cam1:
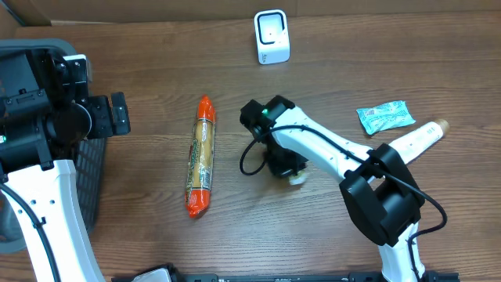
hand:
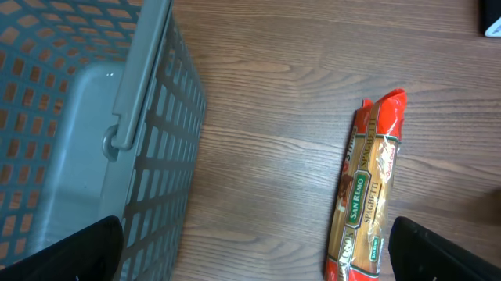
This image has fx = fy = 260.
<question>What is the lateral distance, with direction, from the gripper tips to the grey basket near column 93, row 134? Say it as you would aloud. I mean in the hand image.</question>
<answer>Left by twenty-seven centimetres.</answer>
